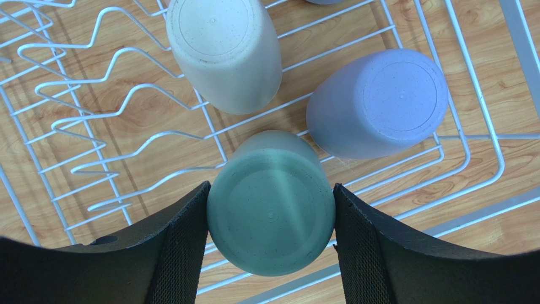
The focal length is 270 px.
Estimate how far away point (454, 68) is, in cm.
27.2
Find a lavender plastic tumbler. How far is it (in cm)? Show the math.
Pixel: (380, 101)
Edge pixels: (361, 57), (392, 154)
Size in the image = sqrt((392 - 361)**2 + (154 - 57)**2) = 102 px
True size ~ 6.0 cm
Distance = focal length * true size / size in the image = 270 * 6.0 / 102 = 15.9 cm
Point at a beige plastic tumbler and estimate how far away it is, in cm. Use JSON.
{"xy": [225, 51], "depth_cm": 14.5}
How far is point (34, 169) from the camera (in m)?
0.282
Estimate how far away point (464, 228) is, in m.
0.286
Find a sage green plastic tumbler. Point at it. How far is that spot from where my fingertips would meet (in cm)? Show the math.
Where the fingertips would meet: at (272, 189), depth ~ 14.9 cm
Sage green plastic tumbler: at (271, 221), depth ~ 12.3 cm
Ahead = object depth - fingertip depth = 12.3 - 14.9 = -2.6 cm
Right of the fingertips ~ -0.1 cm
Down from the fingertips ~ 1.1 cm
Total distance = sqrt(ahead**2 + right**2 + down**2) = sqrt((-2.6)**2 + (-0.1)**2 + 1.1**2) = 2.8 cm
